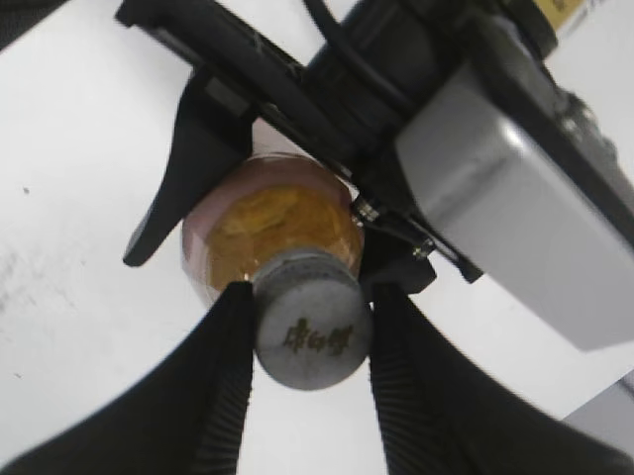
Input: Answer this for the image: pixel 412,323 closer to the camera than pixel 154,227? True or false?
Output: true
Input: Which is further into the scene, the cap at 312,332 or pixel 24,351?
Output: pixel 24,351
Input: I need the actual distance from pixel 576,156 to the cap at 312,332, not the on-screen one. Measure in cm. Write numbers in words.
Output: seven centimetres
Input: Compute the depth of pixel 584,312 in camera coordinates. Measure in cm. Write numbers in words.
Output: eleven centimetres
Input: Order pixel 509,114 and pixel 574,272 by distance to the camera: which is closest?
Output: pixel 509,114
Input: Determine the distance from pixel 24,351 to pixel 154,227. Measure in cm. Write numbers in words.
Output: twenty-three centimetres
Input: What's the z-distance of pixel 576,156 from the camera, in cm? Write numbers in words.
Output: eight centimetres
